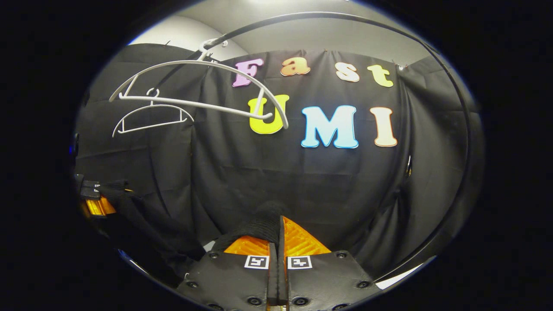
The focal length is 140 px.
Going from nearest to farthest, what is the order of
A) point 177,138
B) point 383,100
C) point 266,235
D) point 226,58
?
point 266,235
point 383,100
point 177,138
point 226,58

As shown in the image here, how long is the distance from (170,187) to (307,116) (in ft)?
3.524

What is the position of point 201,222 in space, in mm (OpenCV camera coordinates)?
(-642, 607, 912)

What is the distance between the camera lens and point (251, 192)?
842 millimetres

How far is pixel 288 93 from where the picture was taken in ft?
2.703

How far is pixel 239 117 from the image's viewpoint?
890mm

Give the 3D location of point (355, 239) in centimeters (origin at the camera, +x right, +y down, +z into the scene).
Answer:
(59.1, 69.8, 74.9)

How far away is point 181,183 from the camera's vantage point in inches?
32.92

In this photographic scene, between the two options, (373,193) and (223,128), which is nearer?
(373,193)

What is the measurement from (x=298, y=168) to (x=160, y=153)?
92.2cm

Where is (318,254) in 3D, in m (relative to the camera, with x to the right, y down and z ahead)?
(0.025, 0.066, 0.063)

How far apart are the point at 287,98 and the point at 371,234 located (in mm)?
1226

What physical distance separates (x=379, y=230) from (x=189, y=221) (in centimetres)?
142.6

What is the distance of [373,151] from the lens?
2.178ft

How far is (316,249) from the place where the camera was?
0.073 metres

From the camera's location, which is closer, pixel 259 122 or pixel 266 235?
pixel 266 235

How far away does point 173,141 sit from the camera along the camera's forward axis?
782 millimetres

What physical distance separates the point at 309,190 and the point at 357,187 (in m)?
0.293

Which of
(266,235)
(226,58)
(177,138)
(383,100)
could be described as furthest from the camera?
(226,58)

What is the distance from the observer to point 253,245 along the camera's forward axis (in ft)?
0.267

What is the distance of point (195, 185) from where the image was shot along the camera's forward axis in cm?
95.5

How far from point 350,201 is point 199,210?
1105mm

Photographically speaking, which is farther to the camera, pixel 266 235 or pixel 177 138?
pixel 177 138
